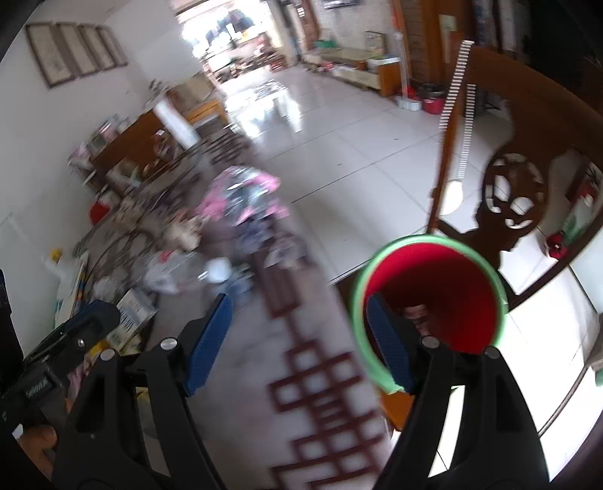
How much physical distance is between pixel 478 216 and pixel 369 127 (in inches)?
62.05

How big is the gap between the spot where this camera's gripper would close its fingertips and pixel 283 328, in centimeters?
14.2

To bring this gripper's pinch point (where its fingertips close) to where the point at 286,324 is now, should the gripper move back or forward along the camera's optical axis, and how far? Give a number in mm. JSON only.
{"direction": "forward", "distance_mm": 125}

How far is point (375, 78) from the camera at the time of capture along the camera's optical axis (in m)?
1.890

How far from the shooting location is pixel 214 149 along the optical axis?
1.904 feet

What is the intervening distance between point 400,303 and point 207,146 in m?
0.668

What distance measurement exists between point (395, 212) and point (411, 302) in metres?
0.821

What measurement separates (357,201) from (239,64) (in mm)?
5027

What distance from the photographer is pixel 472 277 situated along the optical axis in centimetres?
30.8

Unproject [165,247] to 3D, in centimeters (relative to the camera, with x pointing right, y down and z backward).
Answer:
(-26.7, 2.2, -40.6)

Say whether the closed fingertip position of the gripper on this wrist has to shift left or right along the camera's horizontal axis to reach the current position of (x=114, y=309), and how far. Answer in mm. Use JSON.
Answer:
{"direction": "left", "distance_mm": 127}

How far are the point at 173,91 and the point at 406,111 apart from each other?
9.610ft

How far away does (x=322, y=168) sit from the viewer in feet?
5.127

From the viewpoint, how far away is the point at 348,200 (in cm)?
132.4

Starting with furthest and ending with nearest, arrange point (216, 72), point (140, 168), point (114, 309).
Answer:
1. point (216, 72)
2. point (140, 168)
3. point (114, 309)

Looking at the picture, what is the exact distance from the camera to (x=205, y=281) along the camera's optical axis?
326mm

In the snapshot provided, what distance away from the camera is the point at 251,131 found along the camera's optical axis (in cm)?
229.1

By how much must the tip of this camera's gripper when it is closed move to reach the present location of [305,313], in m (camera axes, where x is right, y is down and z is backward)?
(0.006, 0.052, -0.125)

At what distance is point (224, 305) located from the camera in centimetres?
10.8

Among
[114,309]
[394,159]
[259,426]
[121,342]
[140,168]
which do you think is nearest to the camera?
[114,309]

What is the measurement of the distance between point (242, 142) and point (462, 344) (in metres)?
0.666

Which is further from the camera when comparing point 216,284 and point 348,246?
point 348,246

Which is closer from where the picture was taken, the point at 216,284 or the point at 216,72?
the point at 216,284

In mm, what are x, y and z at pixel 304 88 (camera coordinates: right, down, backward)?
(60, -2023, -2702)

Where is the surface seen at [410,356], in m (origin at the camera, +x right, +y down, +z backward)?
(0.040, 0.043, -0.068)

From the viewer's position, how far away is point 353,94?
7.194ft

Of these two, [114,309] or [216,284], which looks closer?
[114,309]
